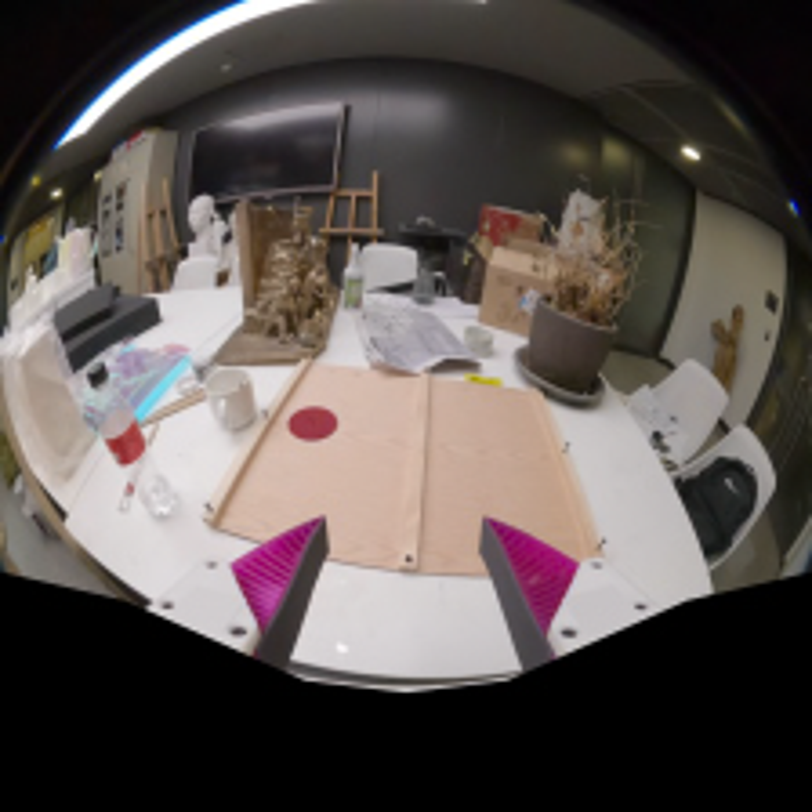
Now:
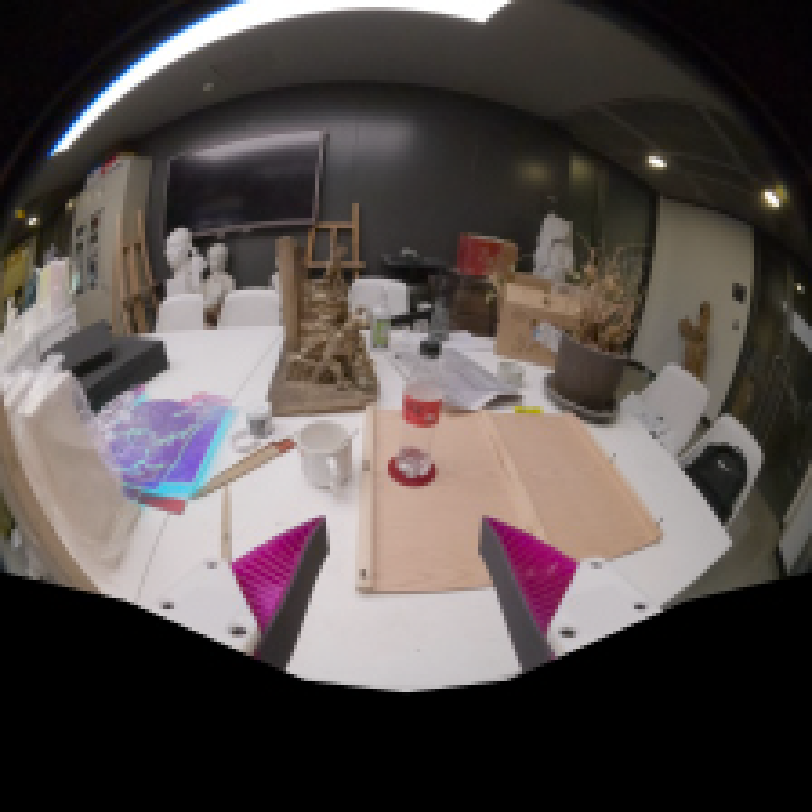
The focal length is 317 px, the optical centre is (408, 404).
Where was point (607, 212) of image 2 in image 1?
[642, 199]
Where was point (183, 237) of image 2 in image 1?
[205, 204]
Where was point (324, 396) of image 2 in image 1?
[264, 348]
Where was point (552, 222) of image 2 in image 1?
[579, 200]
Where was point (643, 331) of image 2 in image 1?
[675, 328]
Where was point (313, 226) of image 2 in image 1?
[332, 193]
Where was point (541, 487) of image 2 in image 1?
[451, 465]
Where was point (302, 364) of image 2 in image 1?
[255, 318]
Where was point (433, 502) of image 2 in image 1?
[315, 458]
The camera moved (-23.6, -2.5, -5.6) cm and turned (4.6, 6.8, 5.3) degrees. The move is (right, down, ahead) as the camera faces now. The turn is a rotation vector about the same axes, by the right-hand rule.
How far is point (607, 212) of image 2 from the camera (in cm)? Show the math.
Match in image 1: (642, 199)
Lens distortion: too large to triangulate
Depth by eye ≈ 251.4 cm
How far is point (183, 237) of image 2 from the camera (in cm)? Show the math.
Match in image 1: (205, 204)
Lens distortion: too large to triangulate
Depth by eye ≈ 173.3 cm
